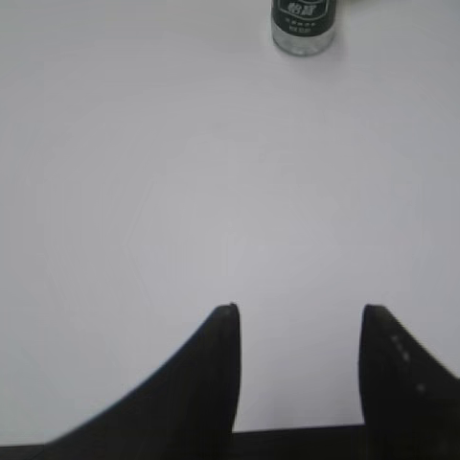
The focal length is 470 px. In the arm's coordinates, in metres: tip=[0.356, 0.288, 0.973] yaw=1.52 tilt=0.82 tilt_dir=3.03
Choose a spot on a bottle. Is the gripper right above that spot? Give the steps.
Bottle: at (303, 23)
Where the gripper would land: (274, 402)
Error right in the picture ≈ 0.017 m
Error up in the picture ≈ 0.296 m
Picture right, in the arm's axes = (cos(yaw), sin(yaw)) = (cos(1.52), sin(1.52)) = (0.051, 0.999)
Picture up, in the arm's axes = (-sin(yaw), cos(yaw)) = (-0.999, 0.051)
Move = error right * picture right + error up * picture up = 0.017 * (0.051, 0.999) + 0.296 * (-0.999, 0.051) = (-0.295, 0.032) m
New position = tip + move = (0.356, 0.288) + (-0.295, 0.032) = (0.061, 0.320) m
Distance to move = sqrt((-0.295)^2 + 0.032^2) = 0.297 m
Lined up (within 0.02 m)? 0.297 >= 0.02, so no
